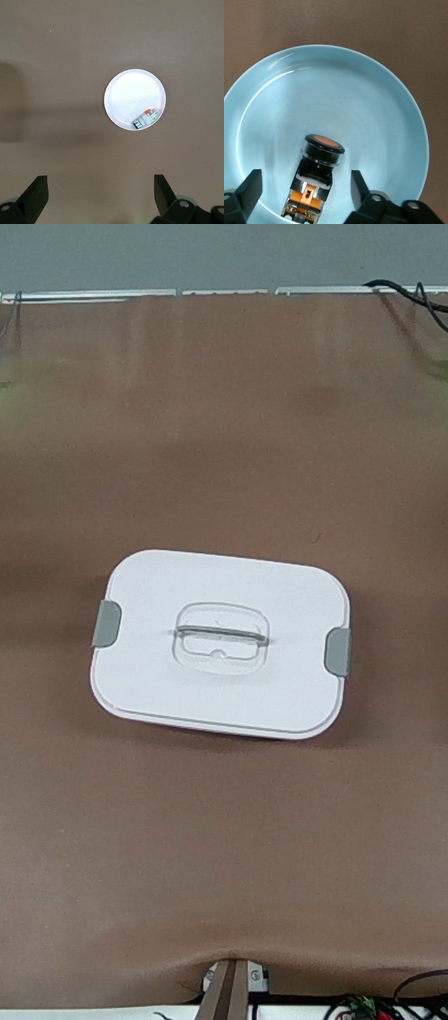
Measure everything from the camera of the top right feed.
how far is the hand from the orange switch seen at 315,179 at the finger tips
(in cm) Looks like 3.1 cm.
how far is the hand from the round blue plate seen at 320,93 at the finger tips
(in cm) Looks like 8.1 cm.
